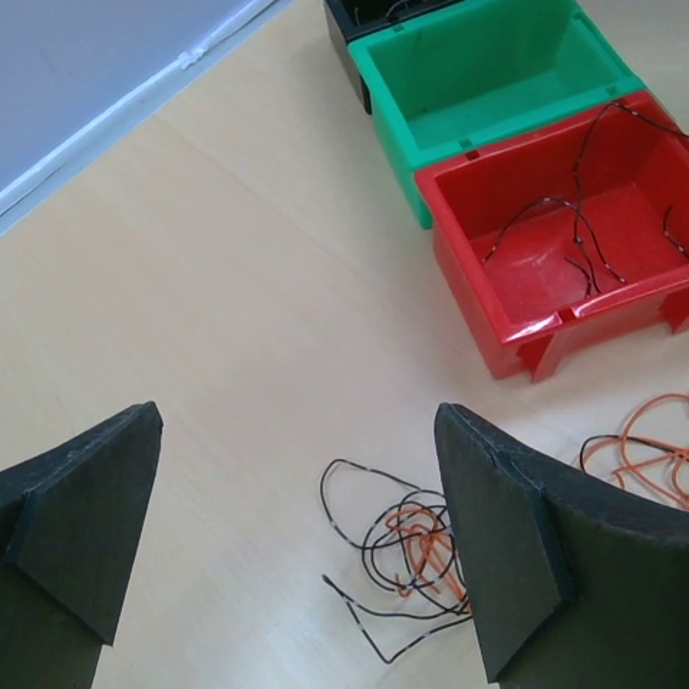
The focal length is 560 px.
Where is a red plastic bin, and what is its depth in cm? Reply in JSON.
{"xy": [666, 280], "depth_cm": 27.1}
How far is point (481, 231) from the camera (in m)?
0.381
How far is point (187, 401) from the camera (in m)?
0.374
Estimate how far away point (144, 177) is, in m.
0.466
